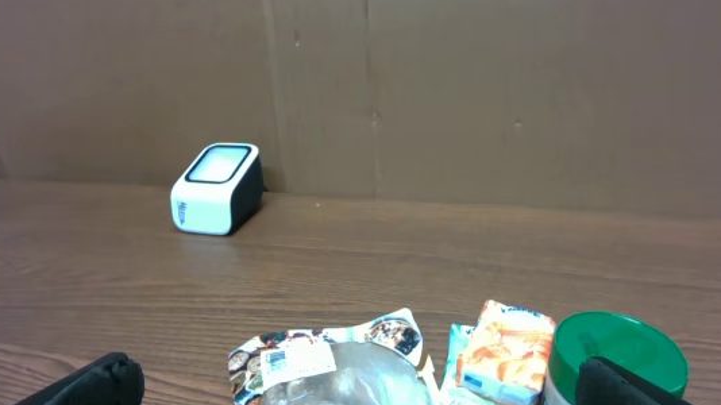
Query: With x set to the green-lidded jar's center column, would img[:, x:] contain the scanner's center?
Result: no
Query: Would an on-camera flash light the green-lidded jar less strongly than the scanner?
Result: no
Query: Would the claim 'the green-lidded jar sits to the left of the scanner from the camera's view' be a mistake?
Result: yes
